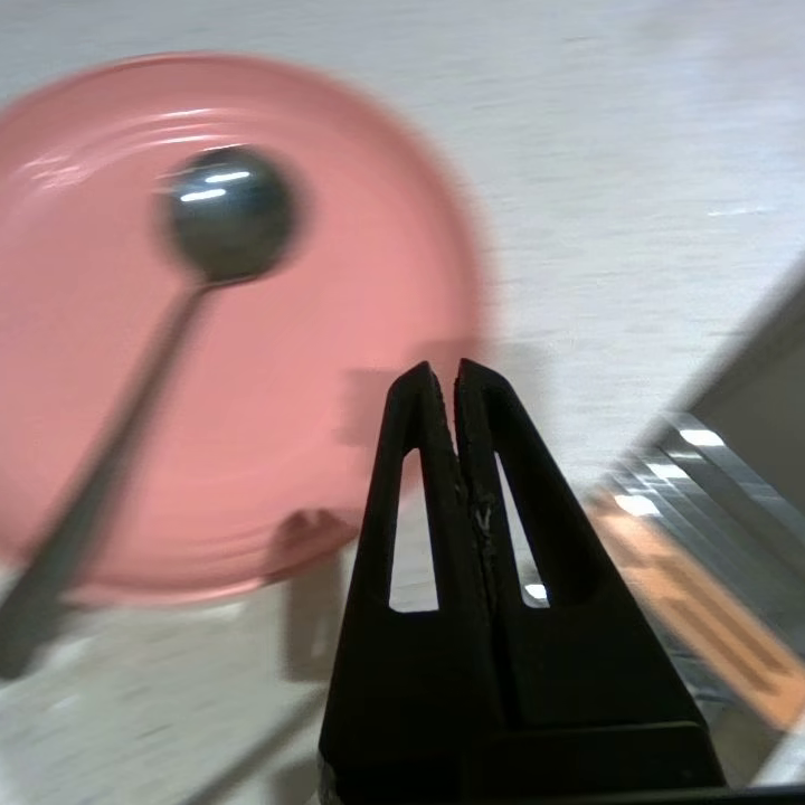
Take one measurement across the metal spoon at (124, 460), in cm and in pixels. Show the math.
Real size ≈ 17.6 cm
Opposite edges: (43, 652), (255, 151)
Size in pixels = sqrt((255 - 43)^2 + (652 - 151)^2) = 544 px
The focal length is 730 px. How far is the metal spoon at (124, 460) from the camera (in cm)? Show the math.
Depth = focal length * real size / size in pixels = 730 * 17.6 / 544 = 23.6 cm
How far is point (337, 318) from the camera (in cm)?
24.5
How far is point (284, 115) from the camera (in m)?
0.26
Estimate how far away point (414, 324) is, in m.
0.25
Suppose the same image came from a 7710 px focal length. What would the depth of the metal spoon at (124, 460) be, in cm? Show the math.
Depth = focal length * real size / size in pixels = 7710 * 17.6 / 544 = 249.4 cm
